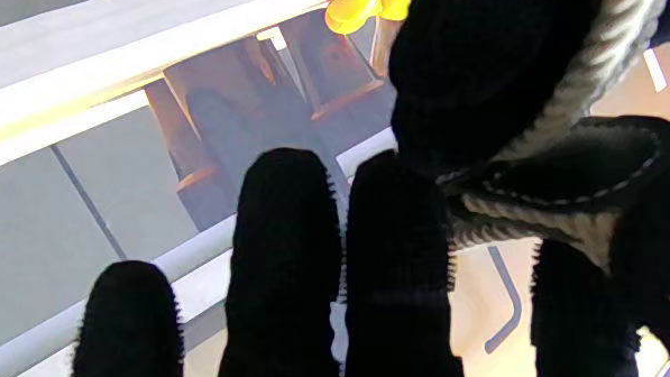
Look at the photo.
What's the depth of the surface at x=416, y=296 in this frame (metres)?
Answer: 0.10
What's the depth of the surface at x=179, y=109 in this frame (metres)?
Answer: 0.42
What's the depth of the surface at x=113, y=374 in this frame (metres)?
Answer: 0.10
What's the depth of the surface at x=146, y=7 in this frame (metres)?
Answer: 0.42
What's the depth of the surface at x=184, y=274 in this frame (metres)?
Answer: 0.40
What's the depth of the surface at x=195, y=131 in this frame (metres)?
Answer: 0.42
